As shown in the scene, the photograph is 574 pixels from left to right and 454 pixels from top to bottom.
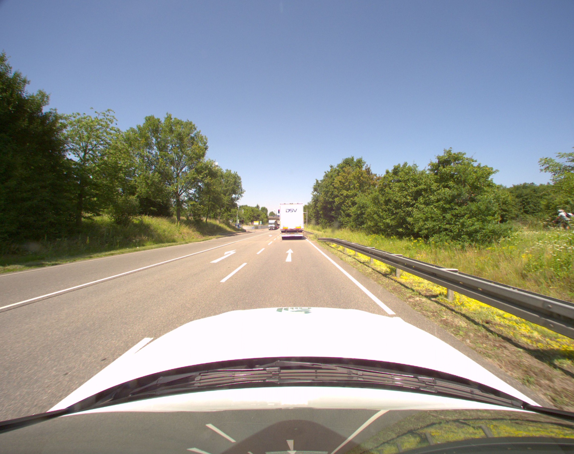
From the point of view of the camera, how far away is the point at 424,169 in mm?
12426

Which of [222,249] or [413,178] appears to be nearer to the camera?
[413,178]

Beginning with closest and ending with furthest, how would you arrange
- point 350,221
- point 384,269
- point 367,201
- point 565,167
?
point 384,269
point 565,167
point 367,201
point 350,221

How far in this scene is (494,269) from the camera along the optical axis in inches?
231

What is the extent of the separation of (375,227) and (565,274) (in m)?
12.3

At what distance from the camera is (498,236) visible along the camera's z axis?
9.17 meters

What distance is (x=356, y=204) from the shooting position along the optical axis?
914 inches

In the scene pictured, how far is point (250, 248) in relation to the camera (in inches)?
574

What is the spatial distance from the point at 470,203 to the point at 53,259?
19131 mm

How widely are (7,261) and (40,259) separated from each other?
1118 mm

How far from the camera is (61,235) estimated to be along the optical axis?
12.6 m

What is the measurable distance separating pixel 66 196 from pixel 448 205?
21.4 m

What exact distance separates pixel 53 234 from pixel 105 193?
4.51 meters

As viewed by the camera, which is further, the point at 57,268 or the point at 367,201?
the point at 367,201

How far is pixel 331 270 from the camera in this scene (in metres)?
7.24

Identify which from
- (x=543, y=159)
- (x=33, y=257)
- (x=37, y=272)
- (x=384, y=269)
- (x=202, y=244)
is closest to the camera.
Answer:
(x=384, y=269)

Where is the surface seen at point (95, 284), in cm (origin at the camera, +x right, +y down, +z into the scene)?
(-527, 155, 578)

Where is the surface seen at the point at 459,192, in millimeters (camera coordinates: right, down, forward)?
(7316, -1409, 9302)

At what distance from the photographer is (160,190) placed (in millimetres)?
27982

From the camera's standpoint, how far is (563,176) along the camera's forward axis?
1102cm

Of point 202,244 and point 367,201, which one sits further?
point 367,201

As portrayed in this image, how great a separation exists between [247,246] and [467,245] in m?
13.1

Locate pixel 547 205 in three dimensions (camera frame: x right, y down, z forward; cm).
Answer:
(3142, -242, 2629)
